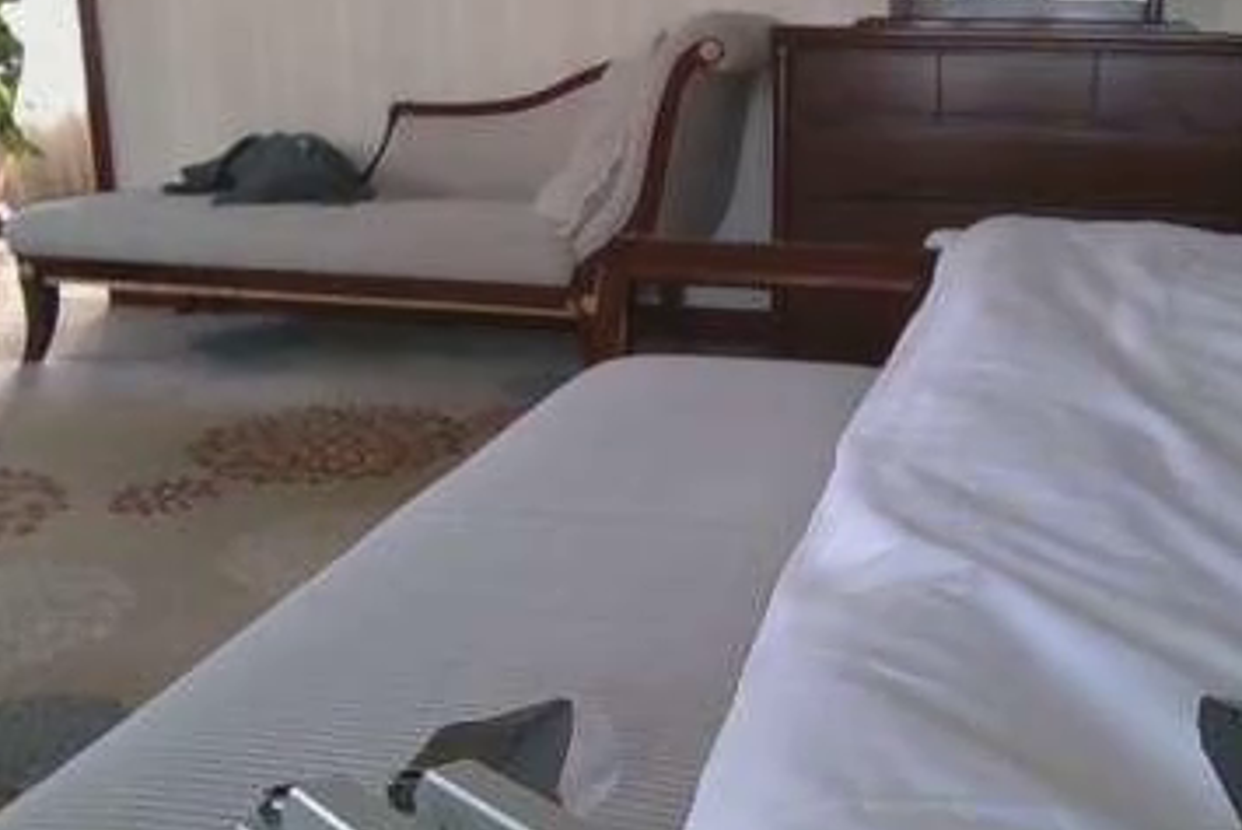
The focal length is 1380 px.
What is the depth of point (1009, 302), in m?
1.312
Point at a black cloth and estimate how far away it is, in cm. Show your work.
Pixel: (267, 166)
Edges: (183, 171), (354, 166)
Span in pixels = sqrt((354 - 183)^2 + (171 - 166)^2) = 171 px
Physical span ≈ 46.4 cm
Depth = focal length * physical span / span in pixels = 1380 * 46.4 / 171 = 374.5 cm
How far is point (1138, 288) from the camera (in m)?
1.358
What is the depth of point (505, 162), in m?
3.737
